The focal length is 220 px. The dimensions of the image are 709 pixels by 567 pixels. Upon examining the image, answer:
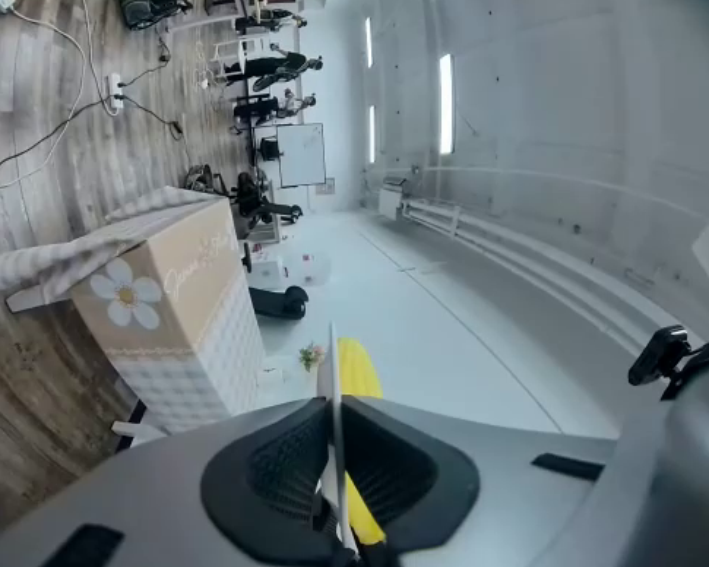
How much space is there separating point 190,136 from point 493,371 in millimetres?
3070

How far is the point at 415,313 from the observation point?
1.575 meters

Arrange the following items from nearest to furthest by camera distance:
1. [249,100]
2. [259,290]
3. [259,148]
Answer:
[259,290] → [249,100] → [259,148]

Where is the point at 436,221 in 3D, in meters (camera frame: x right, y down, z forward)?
(0.954, -0.717, 2.470)

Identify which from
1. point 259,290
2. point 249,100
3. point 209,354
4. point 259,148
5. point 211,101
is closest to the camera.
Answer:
point 209,354

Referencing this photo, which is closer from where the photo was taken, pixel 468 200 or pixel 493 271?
pixel 493 271

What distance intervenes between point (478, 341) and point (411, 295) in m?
0.638

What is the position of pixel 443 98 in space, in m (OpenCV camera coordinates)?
(0.961, -1.889, 1.830)

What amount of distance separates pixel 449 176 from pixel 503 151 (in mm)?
935

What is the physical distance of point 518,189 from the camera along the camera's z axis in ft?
6.654

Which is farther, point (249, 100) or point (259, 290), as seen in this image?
point (249, 100)

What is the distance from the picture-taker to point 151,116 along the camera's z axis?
93.4 centimetres

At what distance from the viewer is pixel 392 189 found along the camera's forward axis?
136.10 inches

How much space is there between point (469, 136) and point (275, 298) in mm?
2982

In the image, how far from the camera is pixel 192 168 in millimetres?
1606

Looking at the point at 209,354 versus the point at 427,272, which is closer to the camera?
the point at 209,354

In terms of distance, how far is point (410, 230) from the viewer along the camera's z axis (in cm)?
355.2

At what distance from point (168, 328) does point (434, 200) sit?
10.549ft

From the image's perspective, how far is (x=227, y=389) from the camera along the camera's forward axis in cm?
53.7

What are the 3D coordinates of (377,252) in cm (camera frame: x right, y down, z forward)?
(28.5, -38.1, 265.8)

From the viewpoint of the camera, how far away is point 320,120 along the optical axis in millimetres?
3792

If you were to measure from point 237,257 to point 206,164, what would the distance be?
1799mm

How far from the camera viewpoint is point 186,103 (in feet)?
4.592
